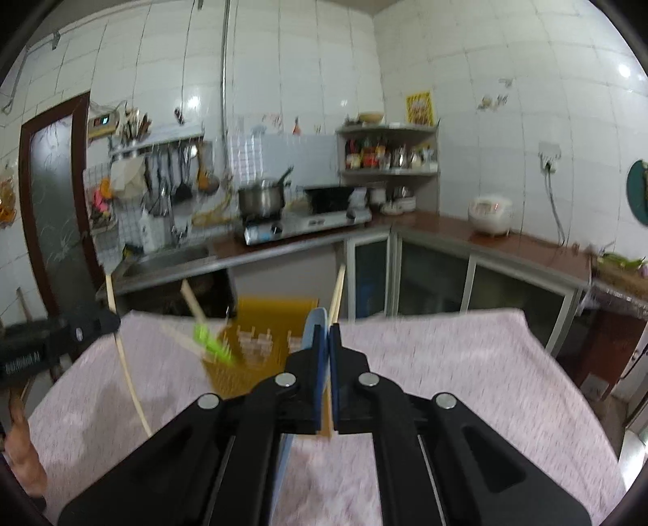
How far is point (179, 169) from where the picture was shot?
1.162m

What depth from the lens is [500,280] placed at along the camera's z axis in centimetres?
89.9

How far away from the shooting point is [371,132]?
163.2 centimetres

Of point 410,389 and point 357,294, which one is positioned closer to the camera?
point 410,389

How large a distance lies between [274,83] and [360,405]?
1839 millimetres

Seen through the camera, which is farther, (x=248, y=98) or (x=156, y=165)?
(x=248, y=98)

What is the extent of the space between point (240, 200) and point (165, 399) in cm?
105.1

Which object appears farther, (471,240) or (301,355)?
(471,240)

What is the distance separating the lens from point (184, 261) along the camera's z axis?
1006 mm

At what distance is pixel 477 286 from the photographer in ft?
3.284

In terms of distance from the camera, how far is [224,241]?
1264 millimetres

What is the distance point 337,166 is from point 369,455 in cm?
183.1

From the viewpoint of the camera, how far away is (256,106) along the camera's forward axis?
1339mm

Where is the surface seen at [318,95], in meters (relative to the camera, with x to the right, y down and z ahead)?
(-0.043, -1.255, 1.526)

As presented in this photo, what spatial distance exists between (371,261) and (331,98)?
127.4cm

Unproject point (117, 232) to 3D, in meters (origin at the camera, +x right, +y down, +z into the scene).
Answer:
(-1.249, -0.199, 1.110)

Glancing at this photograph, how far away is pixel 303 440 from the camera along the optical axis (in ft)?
0.894

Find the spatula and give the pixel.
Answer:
(312,328)
